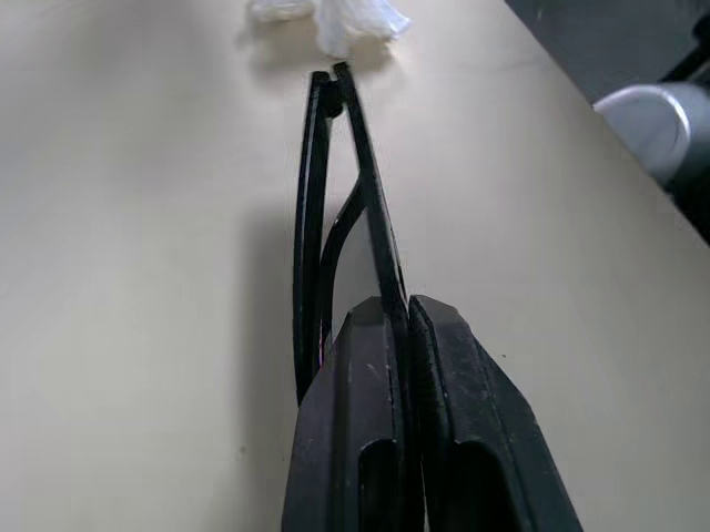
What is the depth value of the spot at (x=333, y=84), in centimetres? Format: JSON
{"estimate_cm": 11.6}

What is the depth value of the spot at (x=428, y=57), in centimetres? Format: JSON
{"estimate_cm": 18.0}

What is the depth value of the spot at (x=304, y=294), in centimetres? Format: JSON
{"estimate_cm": 11.4}

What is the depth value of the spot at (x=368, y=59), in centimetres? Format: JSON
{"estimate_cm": 17.7}

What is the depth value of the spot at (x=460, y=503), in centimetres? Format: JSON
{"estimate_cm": 6.1}

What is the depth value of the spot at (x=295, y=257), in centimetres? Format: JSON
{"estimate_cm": 11.7}

